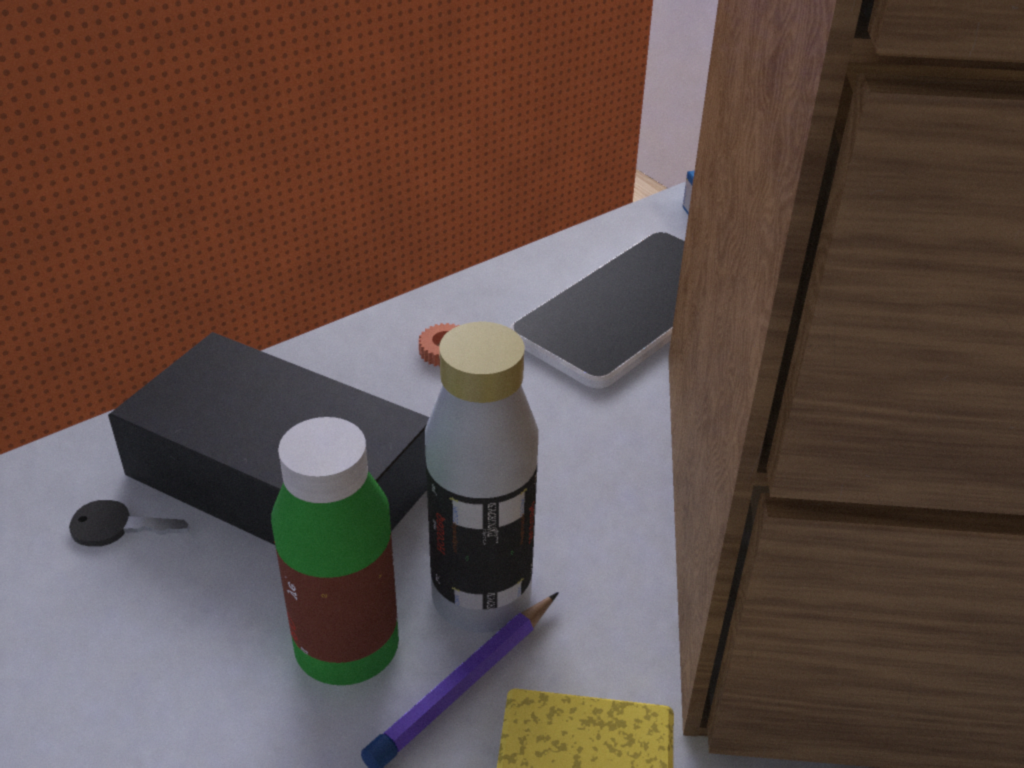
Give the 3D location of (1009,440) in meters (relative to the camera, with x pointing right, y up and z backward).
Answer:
(0.136, -0.015, -0.306)

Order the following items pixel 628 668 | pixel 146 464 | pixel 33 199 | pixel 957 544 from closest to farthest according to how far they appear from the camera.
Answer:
1. pixel 957 544
2. pixel 628 668
3. pixel 146 464
4. pixel 33 199

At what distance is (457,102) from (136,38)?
32.1 cm

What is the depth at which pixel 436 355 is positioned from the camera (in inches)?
23.34

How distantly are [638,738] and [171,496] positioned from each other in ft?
0.829

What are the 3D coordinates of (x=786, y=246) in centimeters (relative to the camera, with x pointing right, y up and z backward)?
(7.0, 3.5, -28.6)

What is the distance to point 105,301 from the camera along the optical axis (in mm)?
947

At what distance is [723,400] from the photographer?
0.380 metres

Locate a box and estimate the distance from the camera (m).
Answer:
(240, 424), 0.500 m

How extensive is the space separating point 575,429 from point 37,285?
54.6 cm

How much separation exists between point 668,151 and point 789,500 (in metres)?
2.037

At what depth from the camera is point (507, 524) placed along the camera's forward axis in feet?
1.396

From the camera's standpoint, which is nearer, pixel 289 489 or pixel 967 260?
pixel 967 260

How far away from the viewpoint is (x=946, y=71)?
48.2 cm

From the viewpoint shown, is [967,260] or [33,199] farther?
[33,199]

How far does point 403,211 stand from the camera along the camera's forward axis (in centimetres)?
109.7

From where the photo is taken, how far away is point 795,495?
0.326 m

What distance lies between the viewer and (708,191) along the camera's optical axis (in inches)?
18.40

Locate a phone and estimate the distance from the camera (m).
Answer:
(609,314), 0.622 m
